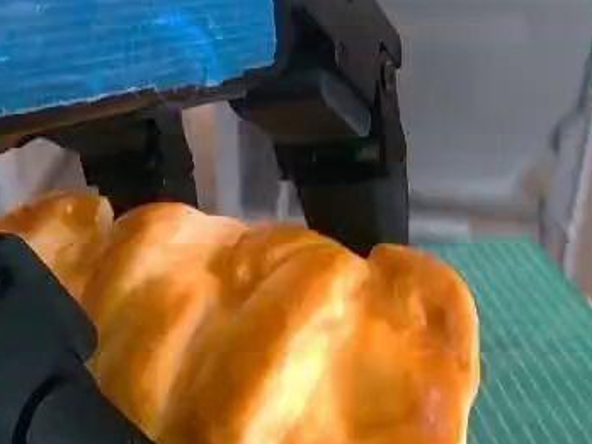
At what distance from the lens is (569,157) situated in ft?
3.451

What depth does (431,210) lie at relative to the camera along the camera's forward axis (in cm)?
117.5

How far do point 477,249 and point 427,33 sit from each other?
595 mm

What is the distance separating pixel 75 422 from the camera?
96 millimetres

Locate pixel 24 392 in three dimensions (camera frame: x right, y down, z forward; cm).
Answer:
(-3.7, 2.3, 9.0)

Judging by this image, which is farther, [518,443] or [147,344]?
[518,443]

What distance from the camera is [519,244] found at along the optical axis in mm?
511

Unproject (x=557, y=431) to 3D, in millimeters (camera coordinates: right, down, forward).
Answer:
(137, 109, 357)

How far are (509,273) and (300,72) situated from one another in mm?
386

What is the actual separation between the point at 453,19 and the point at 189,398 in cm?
97.1

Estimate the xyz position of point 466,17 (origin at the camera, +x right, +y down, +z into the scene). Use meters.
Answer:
(0.253, -0.303, 0.984)

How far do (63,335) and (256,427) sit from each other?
34 millimetres

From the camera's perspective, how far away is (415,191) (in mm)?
1165

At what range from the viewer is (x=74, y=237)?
0.411ft

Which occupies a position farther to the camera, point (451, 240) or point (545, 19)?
point (545, 19)

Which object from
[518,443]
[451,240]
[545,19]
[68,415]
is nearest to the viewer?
[68,415]

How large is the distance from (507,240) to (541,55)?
22.72 inches

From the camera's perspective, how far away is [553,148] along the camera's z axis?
1.060m

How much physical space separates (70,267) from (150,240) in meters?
0.016

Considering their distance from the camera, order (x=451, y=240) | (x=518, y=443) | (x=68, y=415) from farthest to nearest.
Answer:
(x=451, y=240)
(x=518, y=443)
(x=68, y=415)

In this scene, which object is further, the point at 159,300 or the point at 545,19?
the point at 545,19

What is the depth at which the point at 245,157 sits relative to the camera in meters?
1.579

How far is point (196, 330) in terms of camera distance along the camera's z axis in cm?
11.8
